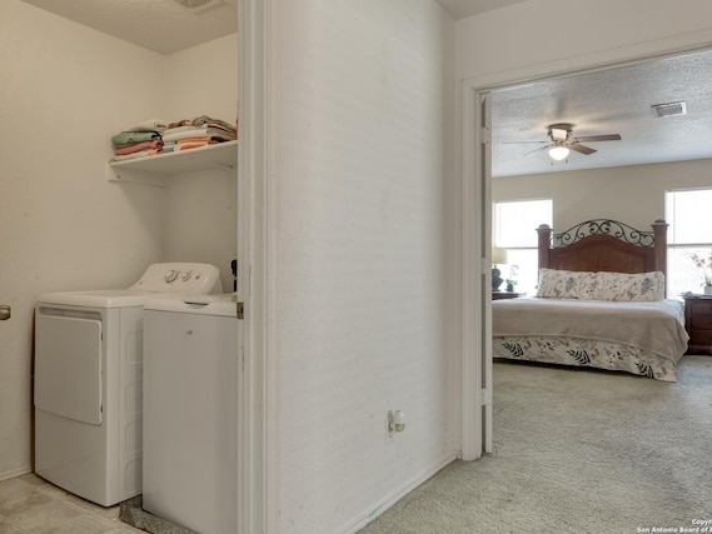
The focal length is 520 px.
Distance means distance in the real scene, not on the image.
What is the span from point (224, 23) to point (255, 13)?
1.38 meters

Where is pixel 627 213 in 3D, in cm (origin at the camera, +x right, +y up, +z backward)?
(354, 70, -692)

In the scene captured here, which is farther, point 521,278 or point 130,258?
point 521,278

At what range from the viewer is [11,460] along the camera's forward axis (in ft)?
8.42

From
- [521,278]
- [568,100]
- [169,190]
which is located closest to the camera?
[169,190]

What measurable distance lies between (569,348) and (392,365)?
3535mm

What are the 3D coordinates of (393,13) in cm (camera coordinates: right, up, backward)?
(16, 110, -227)

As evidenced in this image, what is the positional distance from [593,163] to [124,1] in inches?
233

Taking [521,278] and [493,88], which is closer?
[493,88]

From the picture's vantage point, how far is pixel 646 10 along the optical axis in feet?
7.54

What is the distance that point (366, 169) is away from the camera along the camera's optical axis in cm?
210

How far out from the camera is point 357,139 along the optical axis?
80.5 inches

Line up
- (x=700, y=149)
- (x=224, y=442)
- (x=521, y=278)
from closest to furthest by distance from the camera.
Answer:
(x=224, y=442) < (x=700, y=149) < (x=521, y=278)

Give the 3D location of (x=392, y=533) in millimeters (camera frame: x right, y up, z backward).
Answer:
(137, -1010, -1990)

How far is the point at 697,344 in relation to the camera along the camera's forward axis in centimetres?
614

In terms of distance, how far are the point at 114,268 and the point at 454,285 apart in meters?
1.94

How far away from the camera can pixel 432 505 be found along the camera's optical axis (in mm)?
2213

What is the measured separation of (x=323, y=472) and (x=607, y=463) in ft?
5.49

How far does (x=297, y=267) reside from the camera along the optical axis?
1.75 metres

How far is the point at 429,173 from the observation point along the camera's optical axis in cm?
258

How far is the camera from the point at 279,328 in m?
1.69

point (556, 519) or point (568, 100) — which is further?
point (568, 100)

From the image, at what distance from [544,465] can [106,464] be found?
6.80ft
